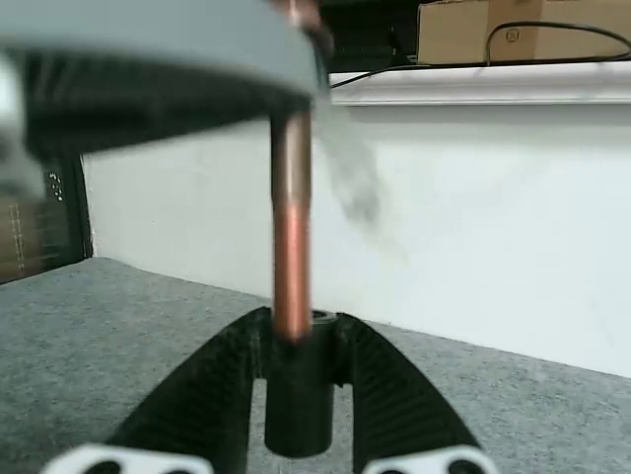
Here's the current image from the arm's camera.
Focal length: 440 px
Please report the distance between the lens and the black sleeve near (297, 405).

11.5 centimetres

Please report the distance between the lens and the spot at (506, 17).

35.9 centimetres

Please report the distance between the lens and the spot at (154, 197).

63.2 centimetres

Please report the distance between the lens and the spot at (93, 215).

70.5 centimetres

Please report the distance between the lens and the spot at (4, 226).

63.0 centimetres

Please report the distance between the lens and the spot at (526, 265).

42.0 centimetres

